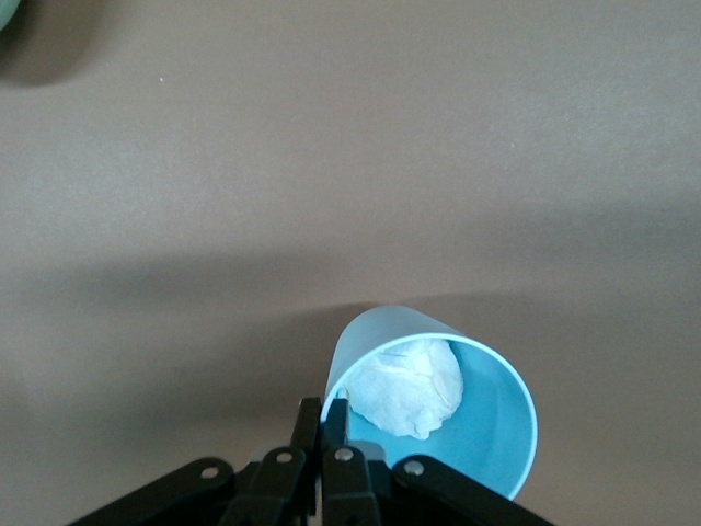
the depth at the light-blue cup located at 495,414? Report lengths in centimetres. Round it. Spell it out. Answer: Eighteen centimetres.
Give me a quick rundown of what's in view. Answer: A black gripper at the bottom has its fingers at the rim of a light-blue cup, which has a crumpled white wad inside. The cup is over a plain grey-beige surface with soft shadows. A bit of a pale green-blue object pokes in at the top-left corner.
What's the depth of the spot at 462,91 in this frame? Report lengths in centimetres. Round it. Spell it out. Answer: Twenty-three centimetres.
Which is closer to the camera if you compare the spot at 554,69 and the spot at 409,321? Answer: The spot at 409,321.
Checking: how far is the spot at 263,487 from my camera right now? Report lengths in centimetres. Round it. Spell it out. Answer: Ten centimetres.
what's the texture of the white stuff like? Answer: Crumpled and soft-looking, like wadded tissue
